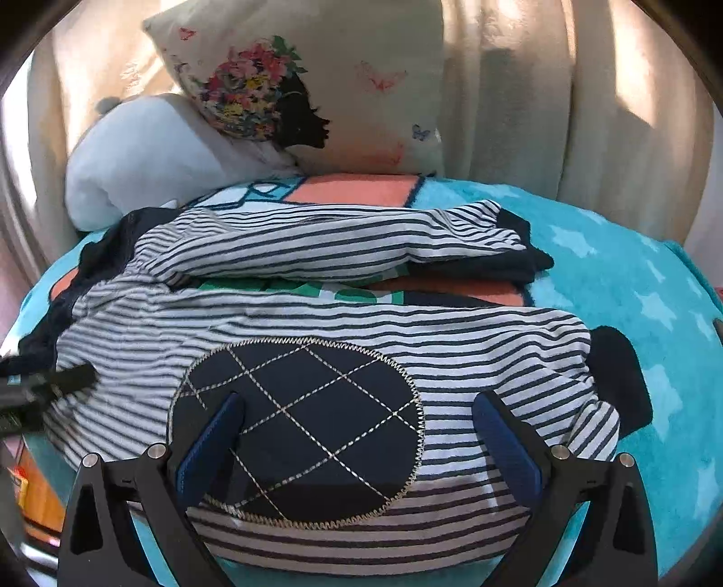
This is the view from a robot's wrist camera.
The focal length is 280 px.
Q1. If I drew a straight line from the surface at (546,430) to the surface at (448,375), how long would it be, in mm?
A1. 55 millimeters

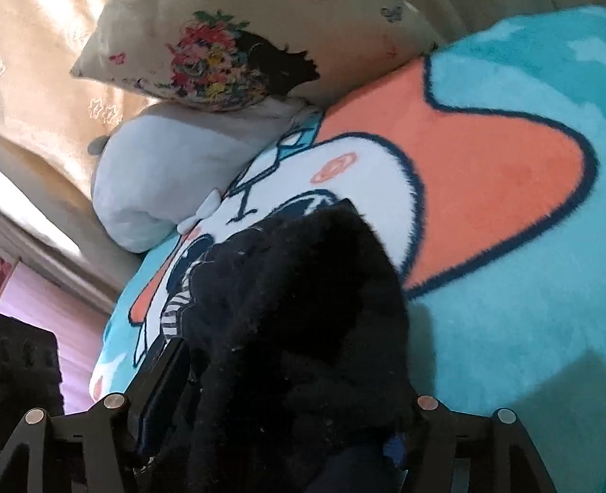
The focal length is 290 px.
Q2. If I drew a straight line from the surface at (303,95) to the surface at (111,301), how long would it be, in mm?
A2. 1449 millimeters

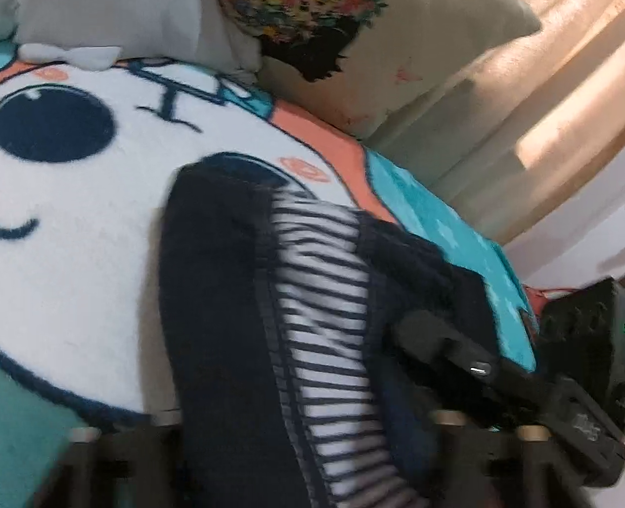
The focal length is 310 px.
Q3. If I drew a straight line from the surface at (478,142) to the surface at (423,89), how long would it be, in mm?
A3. 192 millimeters

